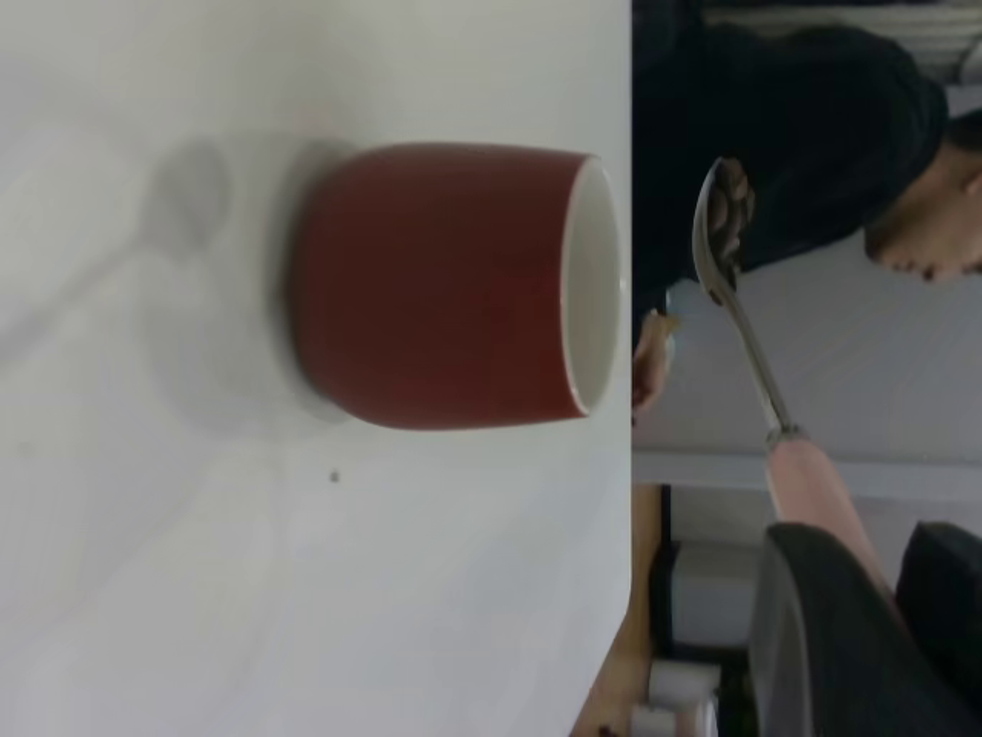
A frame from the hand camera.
Question: Is the red cup at (447, 283)'s width under 6.6 inches?
Answer: Yes

